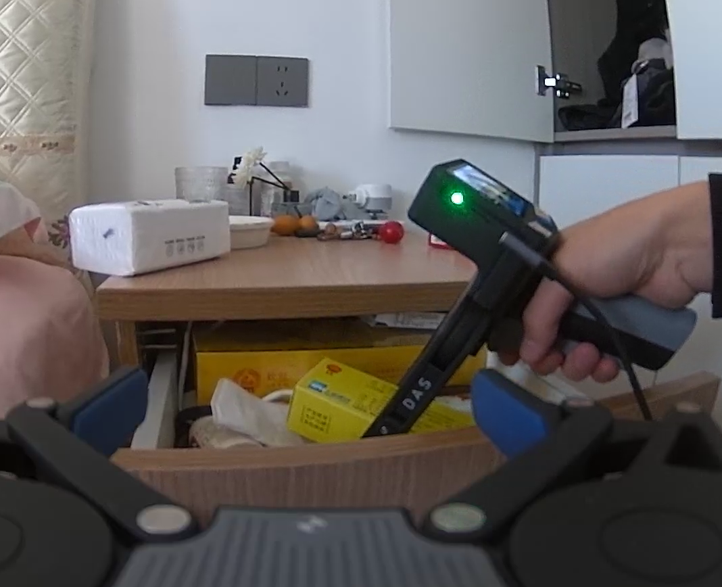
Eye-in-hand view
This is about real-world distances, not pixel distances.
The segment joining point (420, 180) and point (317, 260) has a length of 17.6 inches.
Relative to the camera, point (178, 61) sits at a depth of 27.8 inches.
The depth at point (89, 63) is 24.5 inches.
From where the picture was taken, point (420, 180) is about 34.7 inches away.
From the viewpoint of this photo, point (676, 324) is 9.4 inches away.
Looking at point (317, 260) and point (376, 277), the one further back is point (317, 260).
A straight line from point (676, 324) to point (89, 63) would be 31.2 inches long.
